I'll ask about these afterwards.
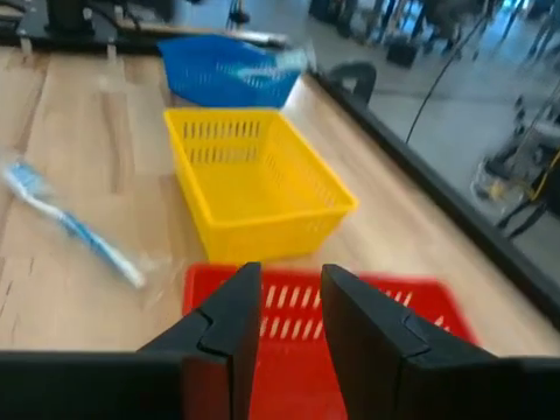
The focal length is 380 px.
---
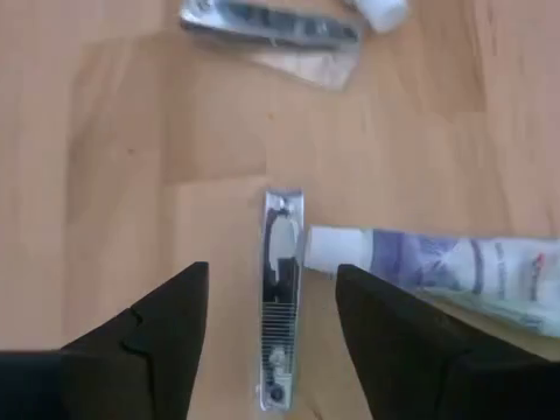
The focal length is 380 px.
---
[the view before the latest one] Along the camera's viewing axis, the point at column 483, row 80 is twelve feet out.
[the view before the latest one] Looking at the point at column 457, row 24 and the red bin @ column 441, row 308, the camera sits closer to the red bin @ column 441, row 308.
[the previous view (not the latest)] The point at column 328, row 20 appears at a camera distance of fifteen feet.
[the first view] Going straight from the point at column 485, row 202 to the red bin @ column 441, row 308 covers seven feet.
